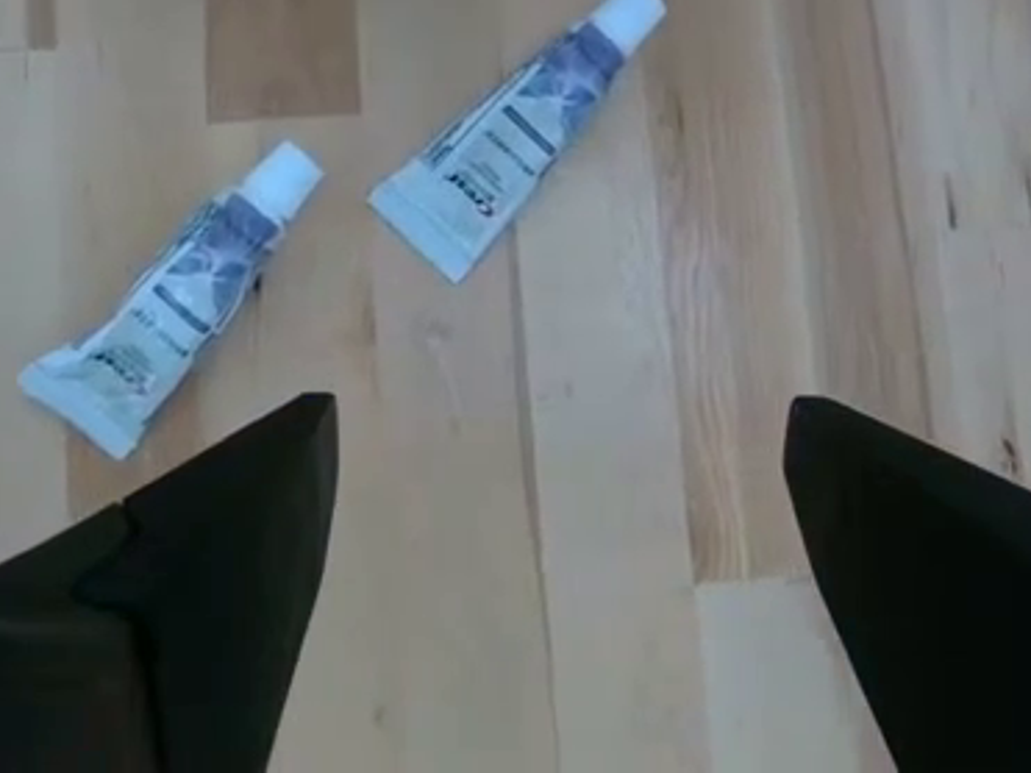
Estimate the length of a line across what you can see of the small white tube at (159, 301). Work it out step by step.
Real size ≈ 9.4 cm
Edges: (70, 420), (272, 151)
Size in pixels = √((272 - 70)² + (420 - 151)²) = 336 px
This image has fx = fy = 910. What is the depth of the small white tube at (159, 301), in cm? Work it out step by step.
Depth = focal length × real size / size in pixels = 910 × 9.4 / 336 = 25.5 cm
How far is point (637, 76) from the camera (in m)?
0.281
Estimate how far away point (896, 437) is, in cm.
9.1
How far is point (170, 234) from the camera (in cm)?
26.6
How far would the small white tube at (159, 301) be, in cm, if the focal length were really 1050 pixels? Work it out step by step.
Depth = focal length × real size / size in pixels = 1050 × 9.4 / 336 = 29.4 cm
